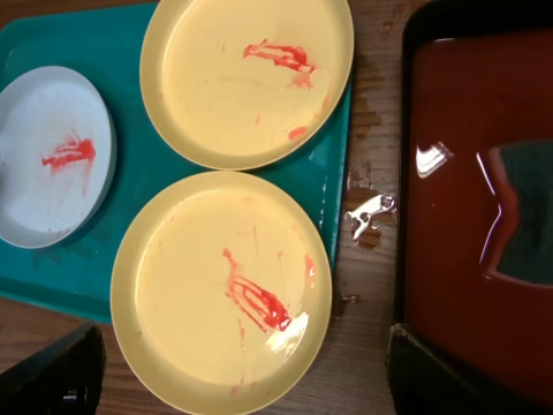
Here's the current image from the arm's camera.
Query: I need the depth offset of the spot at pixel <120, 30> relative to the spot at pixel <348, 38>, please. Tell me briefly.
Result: It's 8.6cm deeper.
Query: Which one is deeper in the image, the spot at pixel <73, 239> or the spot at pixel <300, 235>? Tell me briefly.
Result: The spot at pixel <73, 239>.
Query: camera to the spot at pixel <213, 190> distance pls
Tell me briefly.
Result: Depth: 31.0cm.
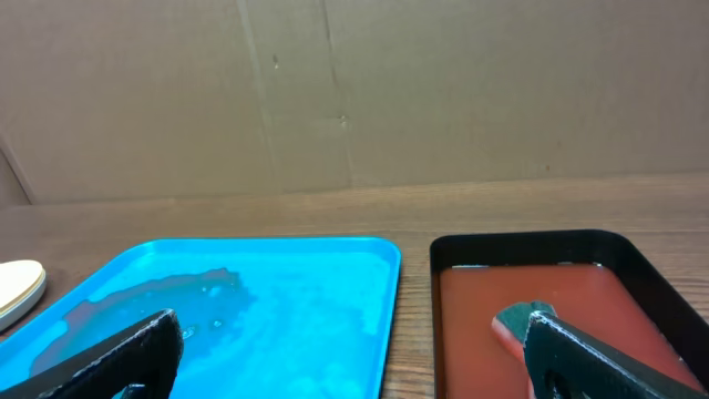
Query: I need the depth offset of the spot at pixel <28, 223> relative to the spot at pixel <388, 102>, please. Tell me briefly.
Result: It's 16.5cm deeper.
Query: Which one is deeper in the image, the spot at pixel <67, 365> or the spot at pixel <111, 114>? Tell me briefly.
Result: The spot at pixel <111, 114>.
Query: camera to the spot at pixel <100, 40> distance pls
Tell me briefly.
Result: Depth: 65.8cm.
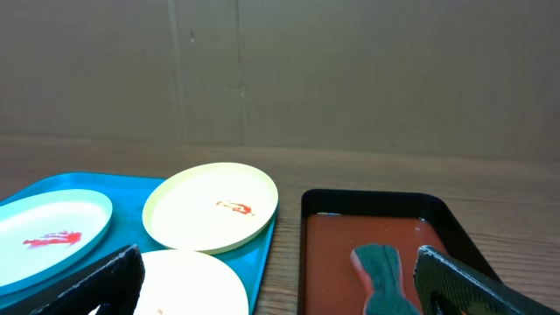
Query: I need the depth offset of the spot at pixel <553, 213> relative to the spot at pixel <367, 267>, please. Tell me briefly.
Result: It's 12.2cm deeper.
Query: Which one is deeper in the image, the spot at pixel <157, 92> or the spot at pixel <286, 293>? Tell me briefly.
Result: The spot at pixel <157, 92>.
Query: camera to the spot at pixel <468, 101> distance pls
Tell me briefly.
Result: Depth: 55.4cm.
